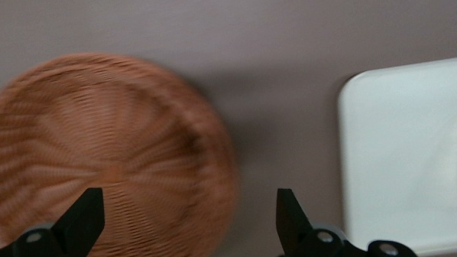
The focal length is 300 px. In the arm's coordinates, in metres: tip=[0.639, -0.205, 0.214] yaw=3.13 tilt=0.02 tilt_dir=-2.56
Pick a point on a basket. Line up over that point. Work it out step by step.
Basket: at (105, 159)
Going straight down, the gripper lands at: (199, 123)
Offset right in the image ≈ -0.119 m
Offset up in the image ≈ -0.054 m
Image right, in the arm's axes = (cos(yaw), sin(yaw)) = (cos(3.13), sin(3.13)) = (-1.000, 0.012)
Image up, in the arm's axes = (-sin(yaw), cos(yaw)) = (-0.012, -1.000)
Move = offset right × image right + offset up × image up = -0.119 × (-1.000, 0.012) + (-0.054) × (-0.012, -1.000) = (0.120, 0.053) m
Target = tip + move = (0.639, -0.205) + (0.120, 0.053) = (0.759, -0.152) m
Length of the move = √(0.120² + 0.053²) = 0.131 m
Lined up before moving (within 0.02 m)? 0.131 ≥ 0.02, so no
